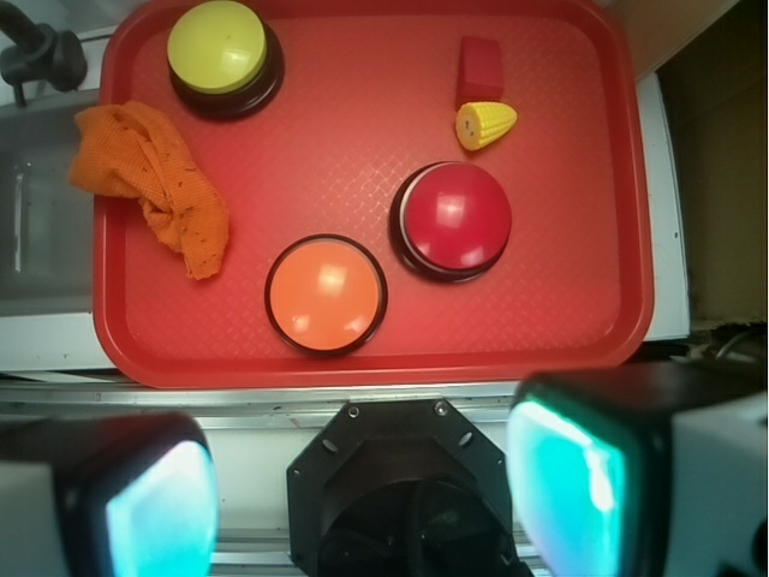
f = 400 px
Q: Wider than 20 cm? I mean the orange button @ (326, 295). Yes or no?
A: No.
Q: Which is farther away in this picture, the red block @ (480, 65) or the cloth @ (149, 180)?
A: The red block.
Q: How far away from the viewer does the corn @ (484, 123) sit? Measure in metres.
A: Approx. 0.263 m.
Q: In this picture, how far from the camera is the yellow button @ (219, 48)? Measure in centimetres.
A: Approx. 26.1 cm.
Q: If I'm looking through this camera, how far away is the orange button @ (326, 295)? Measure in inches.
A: Approx. 10.0 in.
